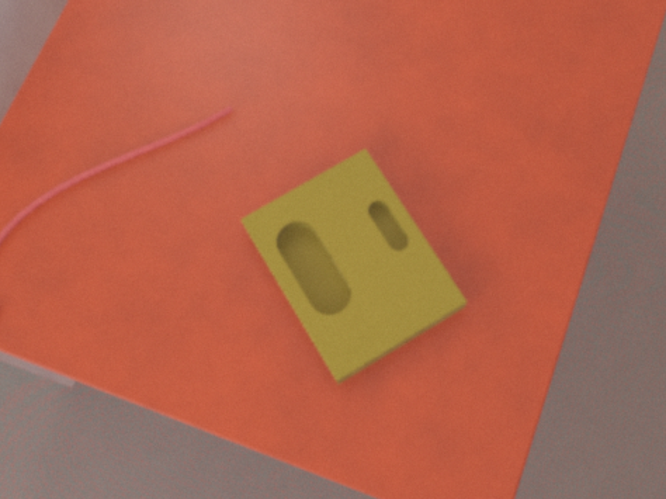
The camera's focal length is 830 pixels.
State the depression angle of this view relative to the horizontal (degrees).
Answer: 72
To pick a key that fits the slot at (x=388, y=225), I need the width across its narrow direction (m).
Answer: 0.021
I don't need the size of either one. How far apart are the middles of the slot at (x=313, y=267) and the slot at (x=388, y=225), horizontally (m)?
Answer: 0.086
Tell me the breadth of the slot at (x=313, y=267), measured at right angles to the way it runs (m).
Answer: 0.042
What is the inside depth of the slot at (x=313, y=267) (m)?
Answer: 0.017
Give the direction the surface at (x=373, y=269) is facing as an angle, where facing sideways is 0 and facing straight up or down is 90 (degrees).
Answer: 90
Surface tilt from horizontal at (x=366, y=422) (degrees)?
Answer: 0
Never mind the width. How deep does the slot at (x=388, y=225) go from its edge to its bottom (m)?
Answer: 0.012
